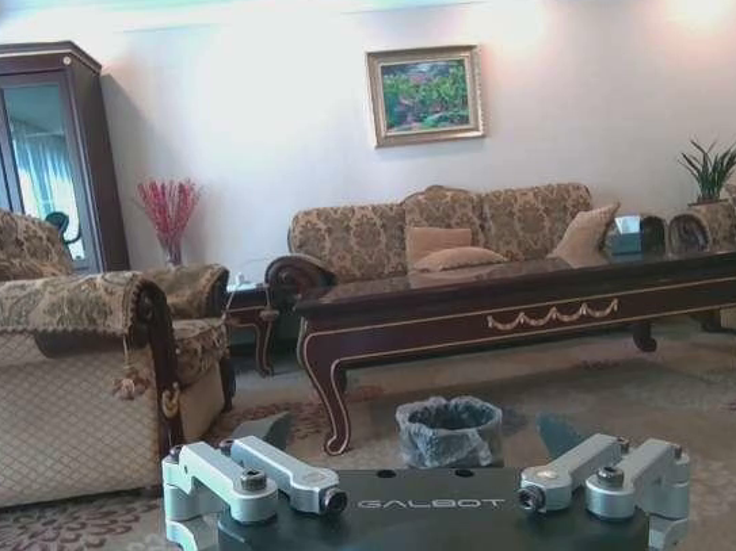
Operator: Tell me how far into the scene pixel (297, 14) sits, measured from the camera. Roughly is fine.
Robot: The distance between the lens and pixel (297, 14) is 150 in.
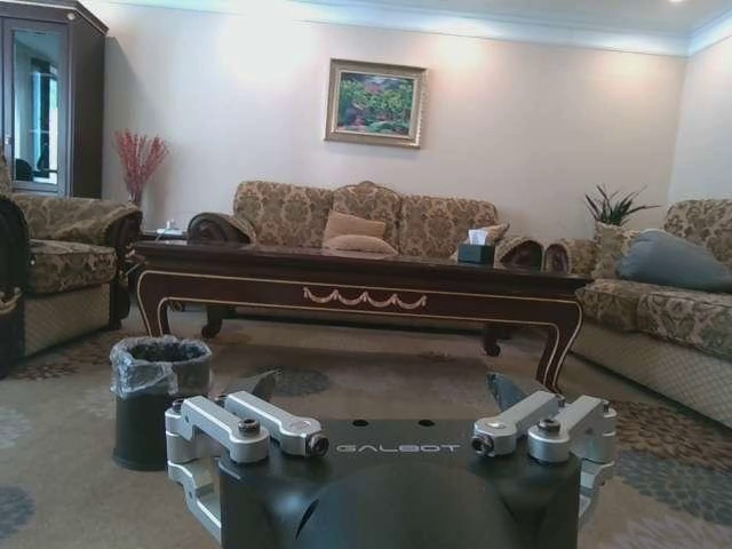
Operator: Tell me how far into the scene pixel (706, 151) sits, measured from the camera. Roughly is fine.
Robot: The distance between the lens and pixel (706, 151) is 138 in.
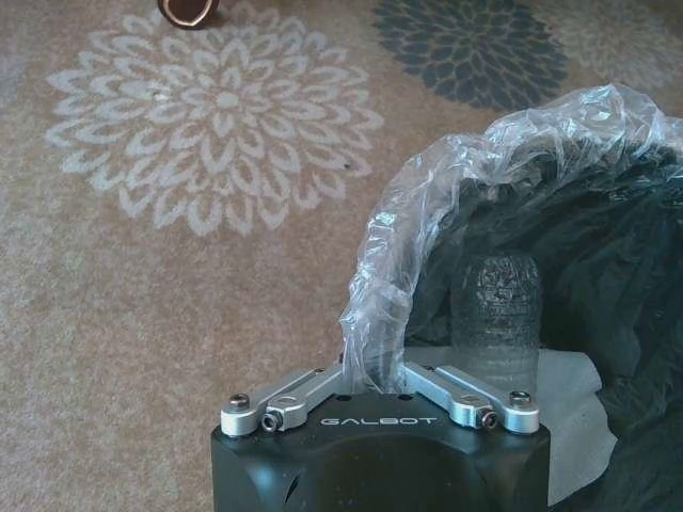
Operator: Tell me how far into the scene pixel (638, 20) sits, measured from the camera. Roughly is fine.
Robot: The distance between the lens and pixel (638, 20) is 36 in.
